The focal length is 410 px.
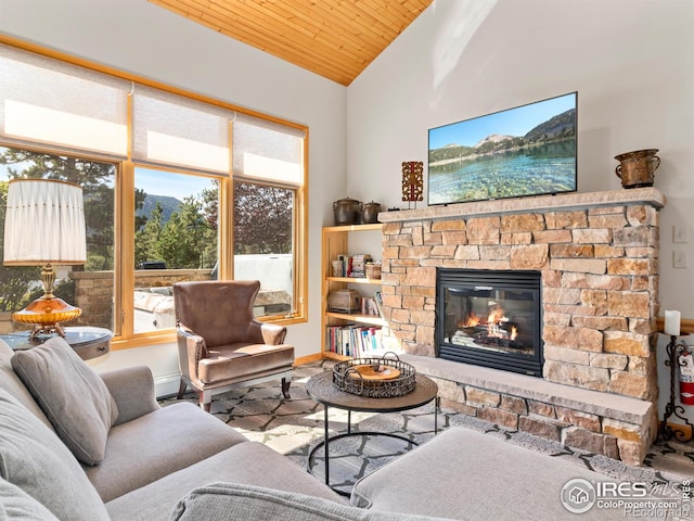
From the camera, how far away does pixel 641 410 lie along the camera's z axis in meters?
2.35

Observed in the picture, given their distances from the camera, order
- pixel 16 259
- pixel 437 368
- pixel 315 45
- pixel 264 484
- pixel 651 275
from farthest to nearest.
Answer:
pixel 315 45, pixel 437 368, pixel 651 275, pixel 16 259, pixel 264 484

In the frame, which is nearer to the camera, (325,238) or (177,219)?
(177,219)

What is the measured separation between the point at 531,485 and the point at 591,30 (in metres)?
3.27

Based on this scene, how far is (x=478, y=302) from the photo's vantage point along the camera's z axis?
3.37m

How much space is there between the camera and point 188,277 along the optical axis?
3.68 meters

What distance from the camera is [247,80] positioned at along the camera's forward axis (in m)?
3.94

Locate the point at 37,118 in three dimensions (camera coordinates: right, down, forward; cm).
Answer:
(-212, -97, 282)

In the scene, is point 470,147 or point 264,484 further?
point 470,147

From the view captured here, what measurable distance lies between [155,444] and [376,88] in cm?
409

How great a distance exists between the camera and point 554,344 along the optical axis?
2.86 meters

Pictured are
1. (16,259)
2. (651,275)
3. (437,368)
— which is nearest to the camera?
(16,259)

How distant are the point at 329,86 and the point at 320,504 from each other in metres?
4.75

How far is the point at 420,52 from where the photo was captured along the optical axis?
13.6 feet

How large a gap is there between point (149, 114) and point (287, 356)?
88.8 inches

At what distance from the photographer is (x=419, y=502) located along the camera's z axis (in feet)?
4.08

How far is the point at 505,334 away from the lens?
3.19 meters

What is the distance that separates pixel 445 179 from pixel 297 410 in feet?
7.44

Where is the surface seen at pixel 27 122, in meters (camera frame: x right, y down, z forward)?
(-2.16, -0.93, 2.78)

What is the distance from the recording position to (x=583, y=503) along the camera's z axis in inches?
48.0

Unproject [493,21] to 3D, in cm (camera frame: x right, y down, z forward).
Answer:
(128, -208, 358)

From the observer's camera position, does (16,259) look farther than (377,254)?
No

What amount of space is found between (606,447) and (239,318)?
2.77 metres
